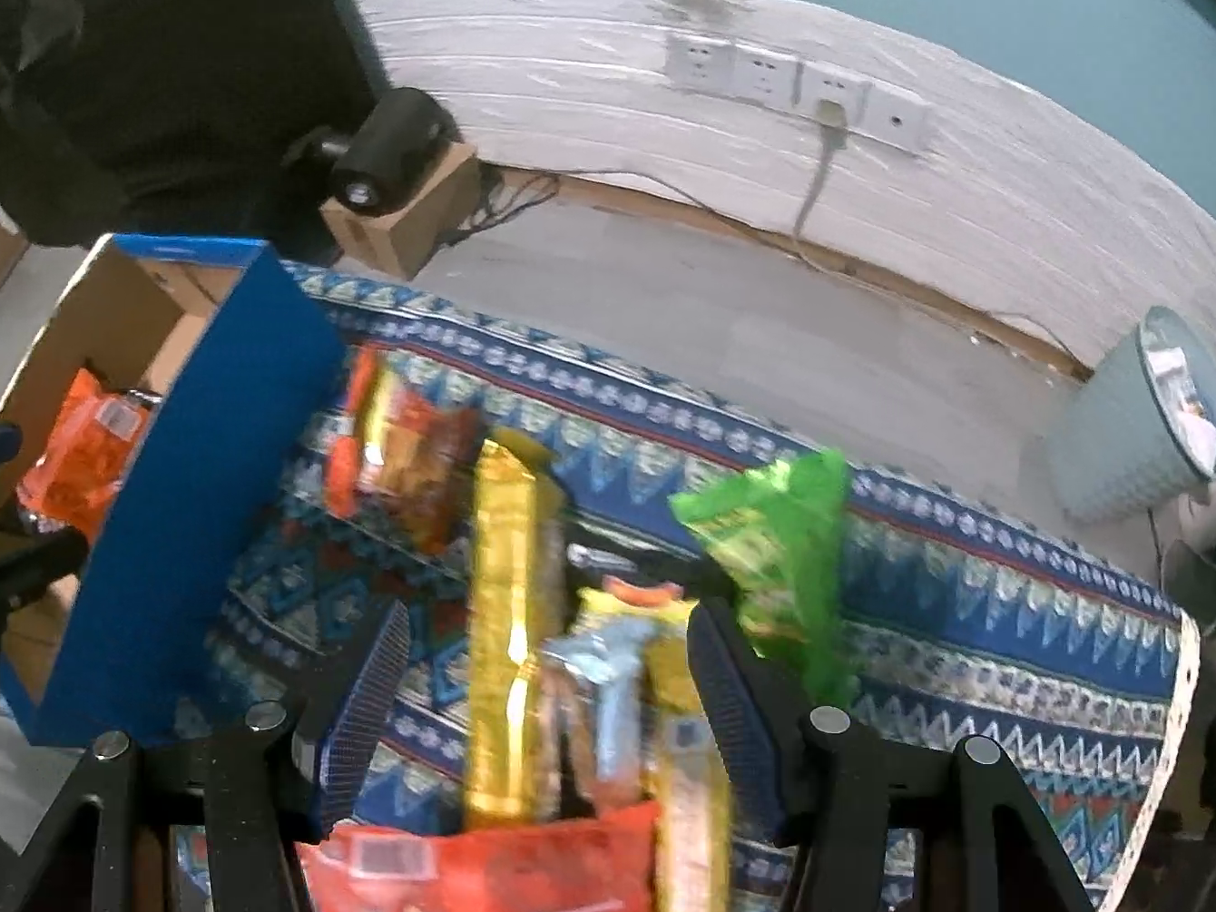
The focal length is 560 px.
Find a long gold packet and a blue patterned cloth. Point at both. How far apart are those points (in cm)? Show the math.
Long gold packet: pixel (515, 604), depth ≈ 24.1 cm
Blue patterned cloth: pixel (979, 625), depth ≈ 22.5 cm
Gap across the image ≈ 24.8 cm
Depth gap = 24.1 - 22.5 = 1.6 cm
Straight-line distance = √(gap across the image² + depth gap²) = √(24.8² + 1.6²) = 24.9 cm
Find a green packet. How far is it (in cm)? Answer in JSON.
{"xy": [768, 523], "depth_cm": 21.7}
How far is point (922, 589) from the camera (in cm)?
24.0
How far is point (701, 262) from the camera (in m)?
0.792
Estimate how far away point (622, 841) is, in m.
0.190
